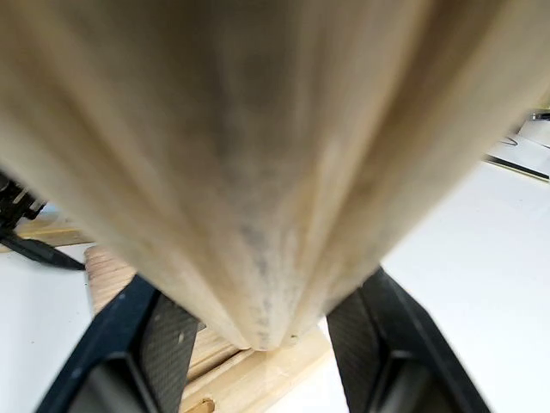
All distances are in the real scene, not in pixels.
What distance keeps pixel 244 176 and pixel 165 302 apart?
0.04 metres

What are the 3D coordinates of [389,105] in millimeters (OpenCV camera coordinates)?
(17, -17, 38)

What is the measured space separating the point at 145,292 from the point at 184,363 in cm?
2.8

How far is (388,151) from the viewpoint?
42mm

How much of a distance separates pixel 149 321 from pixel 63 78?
0.162 feet

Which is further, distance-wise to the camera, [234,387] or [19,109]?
[234,387]

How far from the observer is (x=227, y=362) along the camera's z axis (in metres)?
0.17

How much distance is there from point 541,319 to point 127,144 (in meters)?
0.38

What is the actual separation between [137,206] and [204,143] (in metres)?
0.02

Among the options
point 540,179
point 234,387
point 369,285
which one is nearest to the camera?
point 369,285

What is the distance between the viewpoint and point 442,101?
0.04m

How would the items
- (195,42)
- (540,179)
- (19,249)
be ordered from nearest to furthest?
(195,42)
(19,249)
(540,179)

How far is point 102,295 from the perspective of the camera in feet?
0.62

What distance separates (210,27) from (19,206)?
0.953 ft

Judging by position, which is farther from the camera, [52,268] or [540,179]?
[540,179]

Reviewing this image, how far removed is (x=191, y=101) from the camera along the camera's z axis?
0.115 ft

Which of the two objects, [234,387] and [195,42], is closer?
[195,42]

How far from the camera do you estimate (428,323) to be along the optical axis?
0.200ft

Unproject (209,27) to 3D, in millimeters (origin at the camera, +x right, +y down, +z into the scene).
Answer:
(-7, -23, 30)

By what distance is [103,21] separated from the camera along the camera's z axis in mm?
31

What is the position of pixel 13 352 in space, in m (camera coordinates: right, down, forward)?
(-0.183, 0.094, 0.182)

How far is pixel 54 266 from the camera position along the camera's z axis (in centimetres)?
24.1

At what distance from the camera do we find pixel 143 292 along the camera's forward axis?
6.5 centimetres
